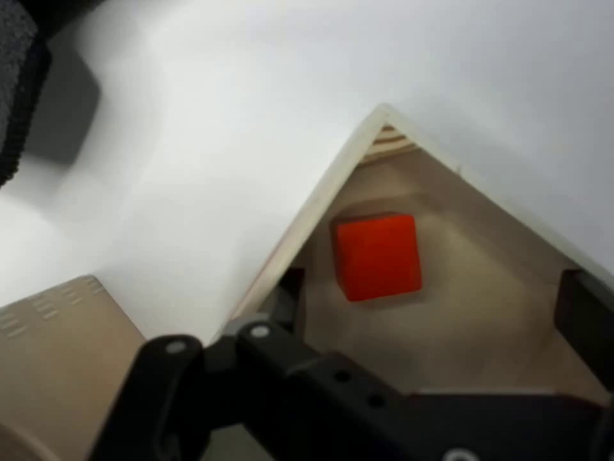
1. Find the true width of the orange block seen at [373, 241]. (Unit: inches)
1.3 inches.
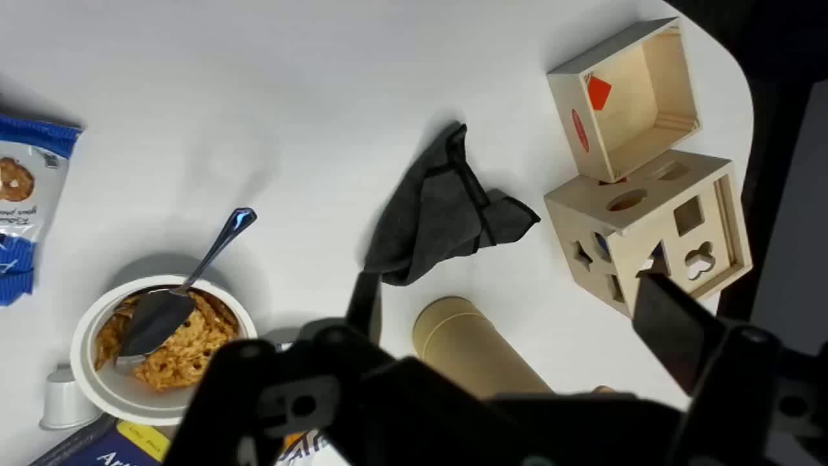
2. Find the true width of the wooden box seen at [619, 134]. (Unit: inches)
5.9 inches.
